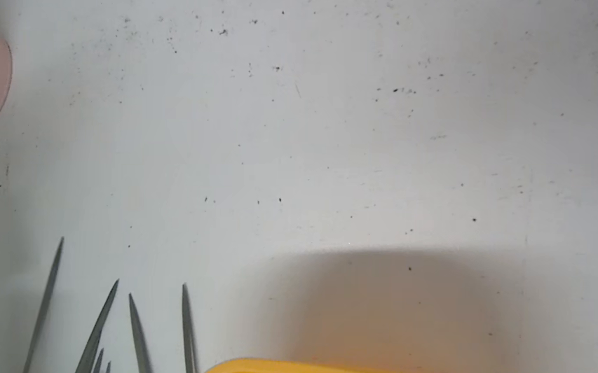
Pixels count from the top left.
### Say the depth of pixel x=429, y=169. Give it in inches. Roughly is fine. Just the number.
10

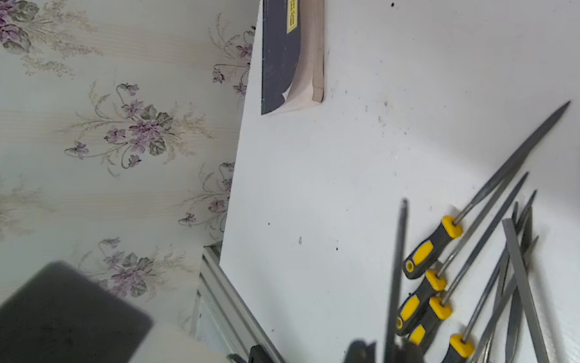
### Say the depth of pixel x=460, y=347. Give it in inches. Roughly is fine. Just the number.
12

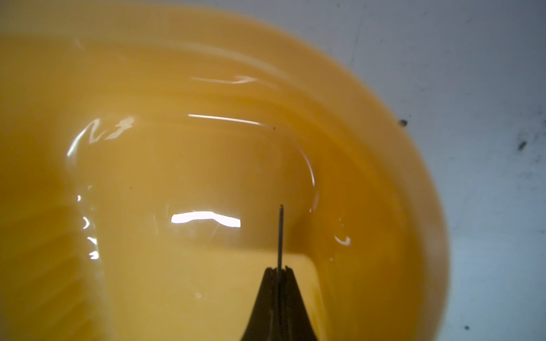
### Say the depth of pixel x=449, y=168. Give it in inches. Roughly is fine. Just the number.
4

